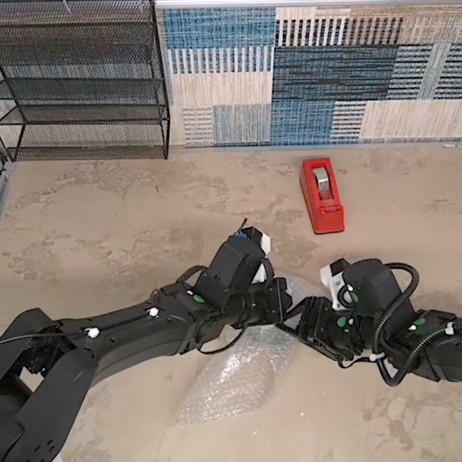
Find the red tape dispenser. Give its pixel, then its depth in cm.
(317, 177), 107.9 cm
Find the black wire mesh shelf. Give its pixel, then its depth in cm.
(65, 80), 112.1 cm
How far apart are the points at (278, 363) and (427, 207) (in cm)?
49.6
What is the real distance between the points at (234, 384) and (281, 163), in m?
0.513
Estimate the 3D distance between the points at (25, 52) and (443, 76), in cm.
85.9
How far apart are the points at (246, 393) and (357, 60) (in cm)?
68.4
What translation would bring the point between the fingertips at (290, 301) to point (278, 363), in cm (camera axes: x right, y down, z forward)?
-2.3, 9.0, -4.0
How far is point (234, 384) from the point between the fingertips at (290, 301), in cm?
16.5
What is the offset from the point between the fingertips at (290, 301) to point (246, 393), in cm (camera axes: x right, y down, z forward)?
-7.3, 14.8, -1.3
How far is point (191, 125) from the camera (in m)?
1.222
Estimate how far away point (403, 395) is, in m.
0.879
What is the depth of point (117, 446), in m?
0.836
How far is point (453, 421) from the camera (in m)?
0.852
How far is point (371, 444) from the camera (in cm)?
83.3
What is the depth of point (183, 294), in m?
0.680
